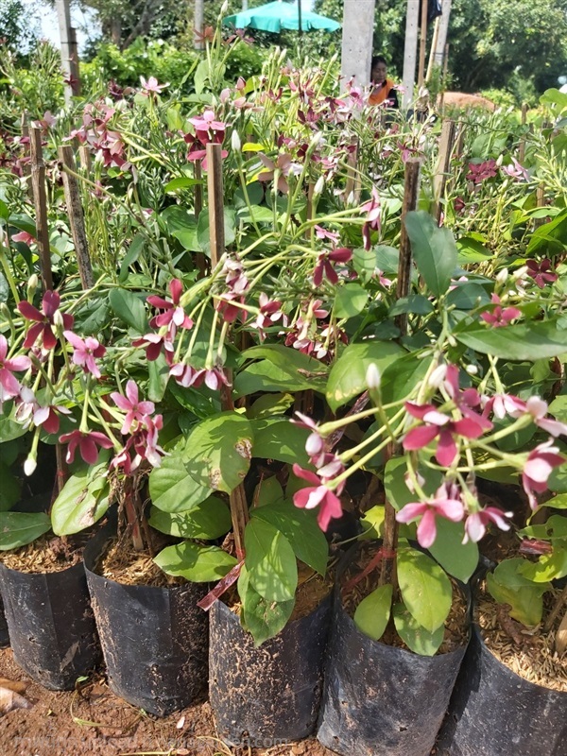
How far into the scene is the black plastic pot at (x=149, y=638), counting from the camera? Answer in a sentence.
From the viewpoint of this photo, the black plastic pot at (x=149, y=638) is 0.944 meters away.
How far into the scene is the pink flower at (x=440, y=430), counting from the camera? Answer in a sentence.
From the viewpoint of this photo, the pink flower at (x=440, y=430) is 0.583 meters away.
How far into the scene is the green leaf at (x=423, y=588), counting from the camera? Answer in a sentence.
From the viewpoint of this photo, the green leaf at (x=423, y=588) is 0.821 meters away.
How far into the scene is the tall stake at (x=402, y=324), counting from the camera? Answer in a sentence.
From the viewpoint of this photo, the tall stake at (x=402, y=324) is 0.768 meters away.
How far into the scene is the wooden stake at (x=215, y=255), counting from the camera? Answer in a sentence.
From the viewpoint of this photo, the wooden stake at (x=215, y=255) is 0.781 meters away.
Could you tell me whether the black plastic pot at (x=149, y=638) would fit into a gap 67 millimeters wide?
no
